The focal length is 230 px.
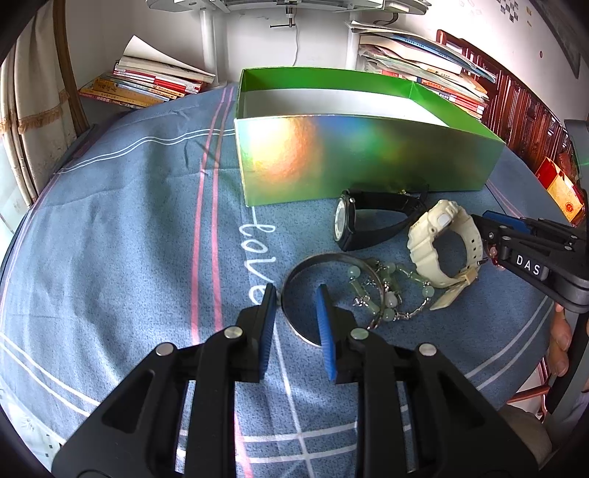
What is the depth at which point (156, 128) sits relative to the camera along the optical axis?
0.285 m

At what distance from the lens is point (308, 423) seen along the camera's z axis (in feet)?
0.275

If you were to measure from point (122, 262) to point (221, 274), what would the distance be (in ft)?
0.284

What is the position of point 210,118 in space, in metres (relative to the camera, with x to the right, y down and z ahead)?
(-0.125, -0.172, 0.292)

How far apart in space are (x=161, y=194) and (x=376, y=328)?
0.207m

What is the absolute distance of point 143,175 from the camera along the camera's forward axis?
0.200m

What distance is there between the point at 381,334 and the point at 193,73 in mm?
524

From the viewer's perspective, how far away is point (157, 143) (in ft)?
0.806

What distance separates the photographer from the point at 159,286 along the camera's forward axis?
128 millimetres

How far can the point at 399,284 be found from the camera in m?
0.135

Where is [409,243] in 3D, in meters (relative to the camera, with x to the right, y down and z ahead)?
(0.081, 0.007, 0.143)

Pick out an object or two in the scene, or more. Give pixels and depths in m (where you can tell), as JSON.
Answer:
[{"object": "pale green bead chain", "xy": [390, 291]}, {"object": "cream watch", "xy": [445, 243], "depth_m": 0.157}, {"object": "black watch", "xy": [353, 223]}, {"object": "shiny green box", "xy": [368, 154], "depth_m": 0.150}, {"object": "silver bangle", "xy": [295, 279]}]

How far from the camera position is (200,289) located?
0.130m

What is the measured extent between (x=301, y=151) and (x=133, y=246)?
14.8 centimetres

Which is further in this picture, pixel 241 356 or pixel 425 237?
pixel 425 237

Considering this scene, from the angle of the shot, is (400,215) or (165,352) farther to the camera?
(400,215)

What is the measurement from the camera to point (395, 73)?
1.164ft
